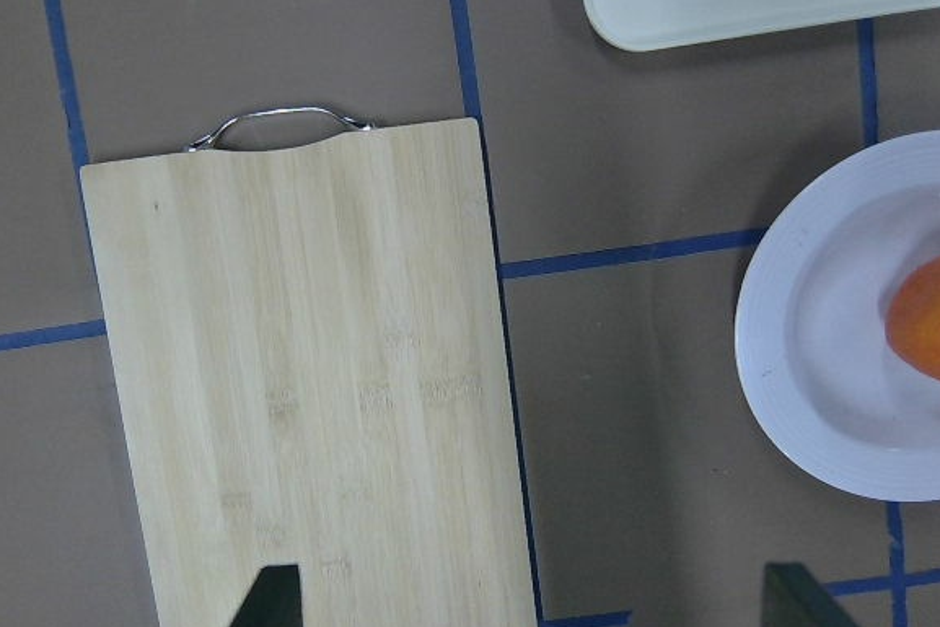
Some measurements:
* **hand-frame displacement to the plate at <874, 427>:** right: 23cm, then down: 5cm, then forward: 30cm
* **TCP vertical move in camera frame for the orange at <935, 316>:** up
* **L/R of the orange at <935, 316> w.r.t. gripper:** right
